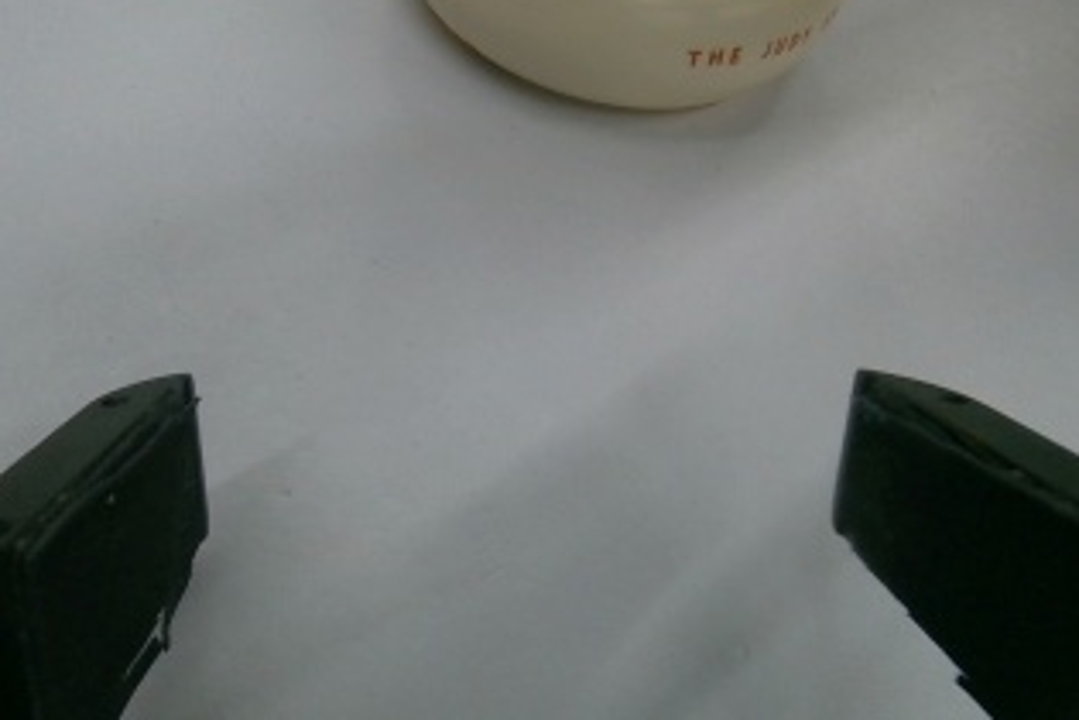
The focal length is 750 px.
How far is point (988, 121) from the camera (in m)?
0.182
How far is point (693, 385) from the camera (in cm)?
13.4
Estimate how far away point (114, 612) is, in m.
0.071
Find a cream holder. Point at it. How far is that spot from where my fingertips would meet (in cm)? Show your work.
Where the fingertips would meet: at (506, 413), depth ≈ 11.4 cm
Cream holder: at (642, 29), depth ≈ 14.1 cm
Forward = object depth - fingertip depth = 14.1 - 11.4 = 2.7 cm
Right of the fingertips ≈ 2.8 cm
Down from the fingertips ≈ -7.1 cm
Total distance = sqrt(forward^2 + right^2 + down^2) = sqrt(2.7^2 + 2.8^2 + (-7.1)^2) = 8.1 cm
